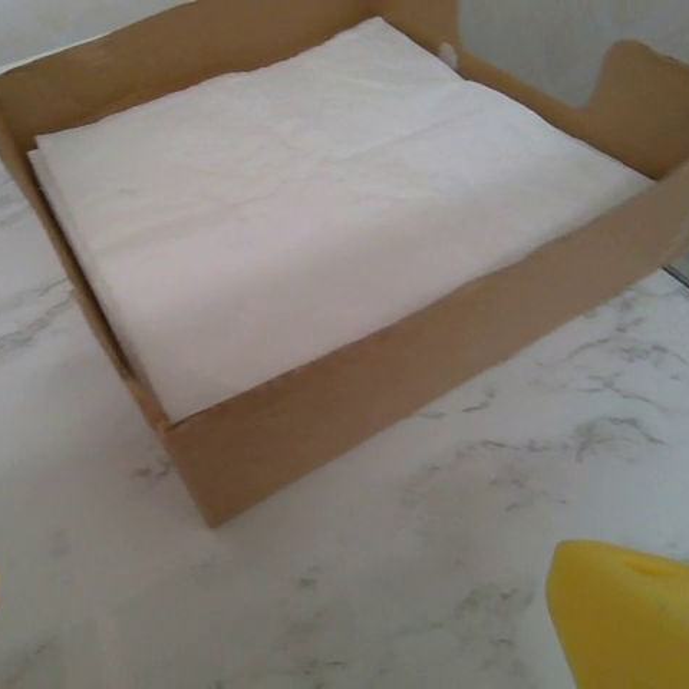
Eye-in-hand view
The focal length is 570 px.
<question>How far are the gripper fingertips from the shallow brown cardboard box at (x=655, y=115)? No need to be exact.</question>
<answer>8 inches</answer>
